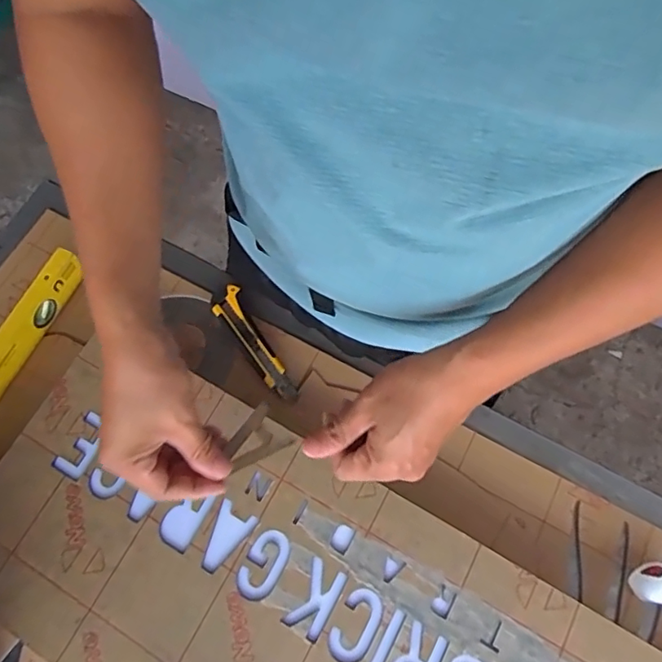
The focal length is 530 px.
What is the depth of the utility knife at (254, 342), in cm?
63.3
